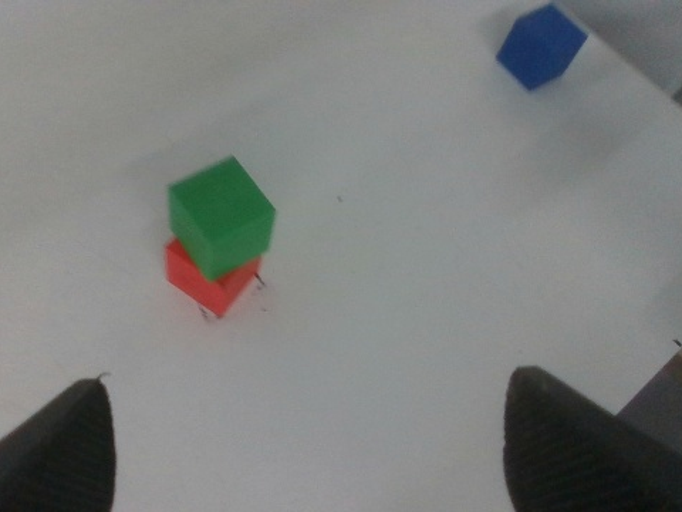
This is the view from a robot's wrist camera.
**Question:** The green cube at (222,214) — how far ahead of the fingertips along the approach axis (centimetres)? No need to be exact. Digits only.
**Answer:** 29

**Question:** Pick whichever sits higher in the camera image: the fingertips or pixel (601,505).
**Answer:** The fingertips.

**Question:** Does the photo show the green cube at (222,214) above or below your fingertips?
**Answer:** Above.

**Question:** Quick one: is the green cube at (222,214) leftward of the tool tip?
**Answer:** Yes.

